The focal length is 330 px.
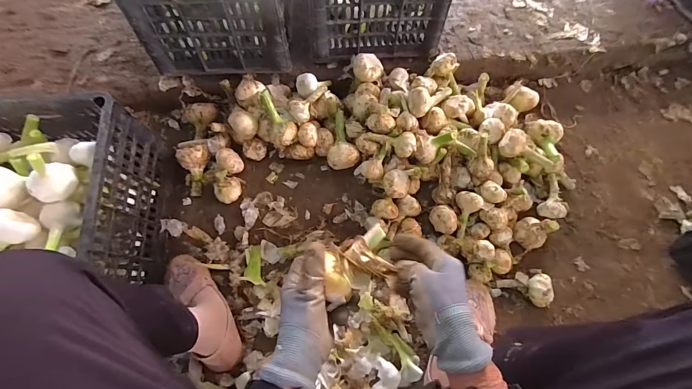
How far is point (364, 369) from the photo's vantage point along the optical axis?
57.6cm

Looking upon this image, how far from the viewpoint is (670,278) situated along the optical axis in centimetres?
69.6

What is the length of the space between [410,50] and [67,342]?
773 millimetres

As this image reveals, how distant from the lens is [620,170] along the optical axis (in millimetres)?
774

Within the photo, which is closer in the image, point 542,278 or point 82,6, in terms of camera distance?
point 542,278

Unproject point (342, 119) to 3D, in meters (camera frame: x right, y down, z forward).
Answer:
(-0.009, -0.164, 0.727)

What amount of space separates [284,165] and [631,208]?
2.575 feet

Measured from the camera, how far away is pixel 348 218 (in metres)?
0.72

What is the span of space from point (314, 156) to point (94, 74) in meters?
0.53

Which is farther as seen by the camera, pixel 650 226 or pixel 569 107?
pixel 569 107

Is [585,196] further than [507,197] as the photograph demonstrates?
Yes

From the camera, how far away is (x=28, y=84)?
2.275 ft

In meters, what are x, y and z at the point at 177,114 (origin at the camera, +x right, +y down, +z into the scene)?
(-0.398, -0.188, 0.783)

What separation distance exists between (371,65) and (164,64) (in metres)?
0.45

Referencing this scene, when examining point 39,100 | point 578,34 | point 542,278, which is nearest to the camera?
point 39,100

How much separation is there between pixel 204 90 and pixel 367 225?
495 millimetres

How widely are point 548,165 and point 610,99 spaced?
1.116 feet

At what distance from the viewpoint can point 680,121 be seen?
0.83m

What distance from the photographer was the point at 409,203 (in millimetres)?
681

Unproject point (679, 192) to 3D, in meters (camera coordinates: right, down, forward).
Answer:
(0.771, -0.004, 0.764)

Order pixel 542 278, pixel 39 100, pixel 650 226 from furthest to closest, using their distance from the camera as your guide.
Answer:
1. pixel 650 226
2. pixel 542 278
3. pixel 39 100

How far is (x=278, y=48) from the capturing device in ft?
2.29

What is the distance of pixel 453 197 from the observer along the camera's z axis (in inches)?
26.95
